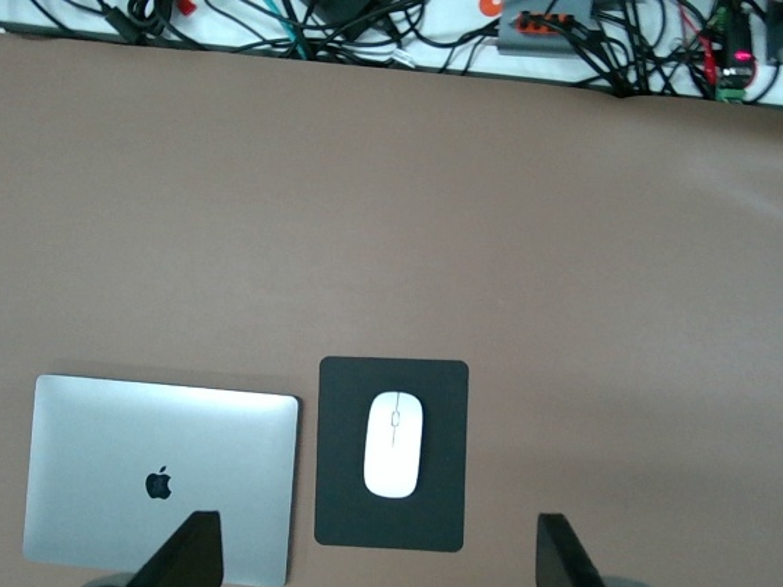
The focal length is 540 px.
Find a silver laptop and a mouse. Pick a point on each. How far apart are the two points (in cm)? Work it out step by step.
Silver laptop: pixel (129, 456), depth ≈ 59.3 cm
Mouse: pixel (394, 435), depth ≈ 56.8 cm
Offset in the image plane ≈ 29.8 cm
Depth offset = 59.3 - 56.8 = 2.5 cm
Straight-line distance = sqrt(offset in the image plane^2 + depth offset^2) = sqrt(29.8^2 + 2.5^2) = 29.9 cm
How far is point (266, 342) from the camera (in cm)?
59.7
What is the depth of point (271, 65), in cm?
60.2
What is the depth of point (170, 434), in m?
0.591
